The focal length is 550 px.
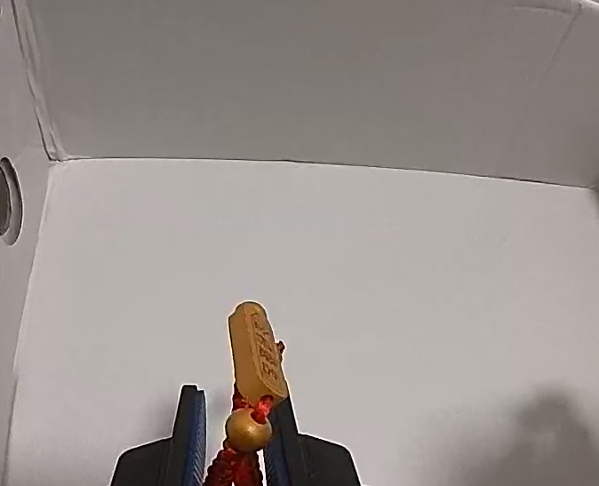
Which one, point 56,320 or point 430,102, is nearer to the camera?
point 56,320

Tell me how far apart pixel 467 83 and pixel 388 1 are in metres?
0.061

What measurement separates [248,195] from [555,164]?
18.0 centimetres

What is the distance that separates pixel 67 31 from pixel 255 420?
0.173 metres

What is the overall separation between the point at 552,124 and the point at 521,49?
0.058 meters

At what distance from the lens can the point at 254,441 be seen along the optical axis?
0.290ft

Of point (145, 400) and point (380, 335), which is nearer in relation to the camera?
point (145, 400)

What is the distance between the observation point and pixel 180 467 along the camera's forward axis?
3.33 inches

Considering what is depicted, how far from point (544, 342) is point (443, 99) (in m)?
0.124

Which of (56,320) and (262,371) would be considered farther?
(56,320)

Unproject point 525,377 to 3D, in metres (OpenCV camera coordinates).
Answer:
(0.105, 0.059, 0.229)

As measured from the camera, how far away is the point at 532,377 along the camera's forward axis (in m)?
0.230

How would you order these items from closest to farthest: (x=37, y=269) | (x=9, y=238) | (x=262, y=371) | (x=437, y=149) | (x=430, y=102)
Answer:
(x=262, y=371) → (x=9, y=238) → (x=37, y=269) → (x=430, y=102) → (x=437, y=149)

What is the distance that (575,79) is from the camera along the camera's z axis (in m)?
0.242

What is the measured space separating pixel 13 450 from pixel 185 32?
0.175 meters

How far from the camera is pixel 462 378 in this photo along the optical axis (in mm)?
224

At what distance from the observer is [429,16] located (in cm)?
20.9

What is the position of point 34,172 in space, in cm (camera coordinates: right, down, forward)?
(-11.6, -3.3, 22.0)

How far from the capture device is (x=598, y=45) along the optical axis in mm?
224

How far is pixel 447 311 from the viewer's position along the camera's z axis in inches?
9.50

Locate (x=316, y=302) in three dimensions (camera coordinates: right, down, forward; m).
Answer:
(0.008, 0.025, 0.232)

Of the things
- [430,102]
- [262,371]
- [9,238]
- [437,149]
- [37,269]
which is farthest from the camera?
[437,149]

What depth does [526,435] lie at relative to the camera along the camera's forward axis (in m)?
0.213
